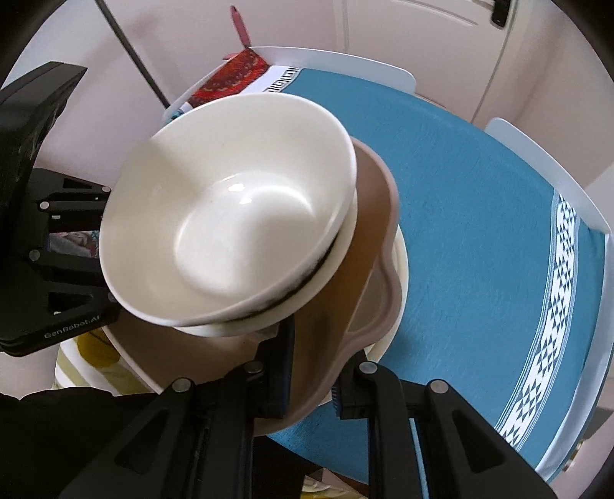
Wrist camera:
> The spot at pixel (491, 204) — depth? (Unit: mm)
~173 millimeters
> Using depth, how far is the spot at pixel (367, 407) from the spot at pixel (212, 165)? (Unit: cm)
~13.6 centimeters
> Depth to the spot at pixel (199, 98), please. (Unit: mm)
~246 millimeters
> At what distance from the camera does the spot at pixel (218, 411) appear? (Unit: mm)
~53 millimeters
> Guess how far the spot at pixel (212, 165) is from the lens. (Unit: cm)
~12.0 centimeters
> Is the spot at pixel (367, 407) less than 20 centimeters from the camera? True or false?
True
